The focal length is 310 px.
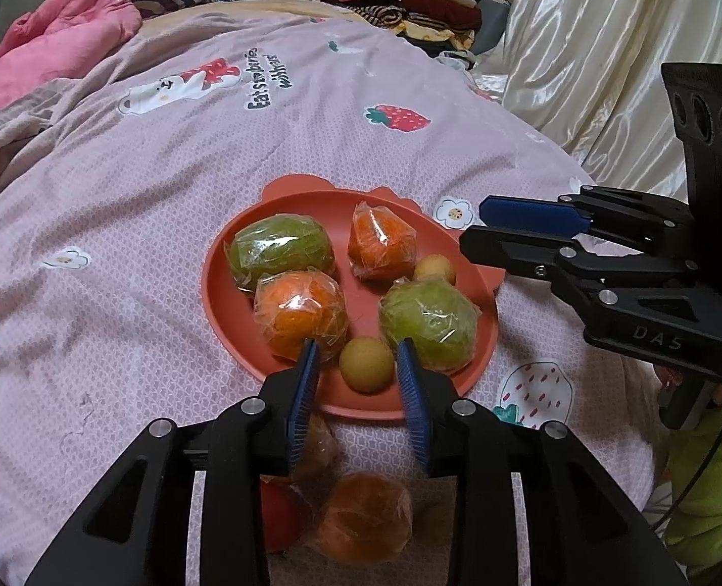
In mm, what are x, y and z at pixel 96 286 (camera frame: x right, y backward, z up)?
(-141, -122, 1)

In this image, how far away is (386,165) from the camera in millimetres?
230

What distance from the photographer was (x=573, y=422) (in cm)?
14.8

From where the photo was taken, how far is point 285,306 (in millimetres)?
123

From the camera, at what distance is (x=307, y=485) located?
0.12 metres

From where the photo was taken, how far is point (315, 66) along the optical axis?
0.34m

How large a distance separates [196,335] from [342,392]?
76 mm

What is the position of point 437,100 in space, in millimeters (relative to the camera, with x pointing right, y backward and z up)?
(102, -343, 251)

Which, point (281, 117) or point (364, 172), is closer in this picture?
point (364, 172)

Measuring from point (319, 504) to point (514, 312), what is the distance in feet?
0.51

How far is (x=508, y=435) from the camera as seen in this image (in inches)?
2.56

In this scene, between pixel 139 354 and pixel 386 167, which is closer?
pixel 139 354

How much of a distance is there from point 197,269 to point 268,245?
0.05 metres

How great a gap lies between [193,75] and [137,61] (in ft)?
0.44

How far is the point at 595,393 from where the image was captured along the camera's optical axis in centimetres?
16.1

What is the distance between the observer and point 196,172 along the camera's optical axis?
18.1 centimetres

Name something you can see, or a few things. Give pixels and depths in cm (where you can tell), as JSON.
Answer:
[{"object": "red fruit", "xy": [279, 517], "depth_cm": 9.3}, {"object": "orange-red plate", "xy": [235, 325], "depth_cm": 14.0}, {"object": "satin curtain", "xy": [585, 52]}, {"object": "quilt", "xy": [374, 451], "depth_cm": 12.9}, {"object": "wrapped orange", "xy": [300, 315], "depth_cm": 12.3}, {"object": "wrapped green fruit", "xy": [427, 323], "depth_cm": 13.0}]

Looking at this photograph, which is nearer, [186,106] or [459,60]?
[186,106]
